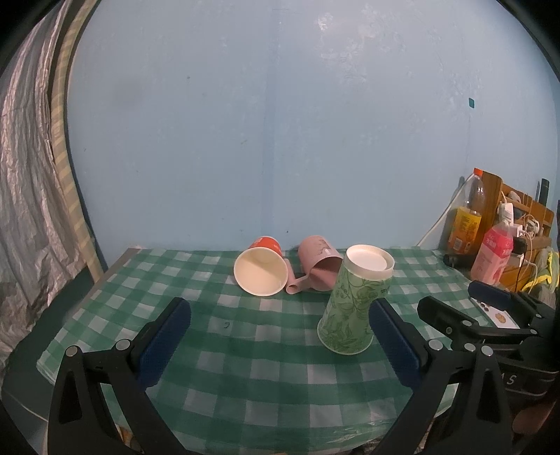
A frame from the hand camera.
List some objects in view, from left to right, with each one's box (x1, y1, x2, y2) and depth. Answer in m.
1. orange paper cup: [234, 236, 288, 296], 0.378 m
2. pink plastic mug: [286, 235, 343, 294], 0.411 m
3. green paper cup: [317, 245, 394, 355], 0.208 m

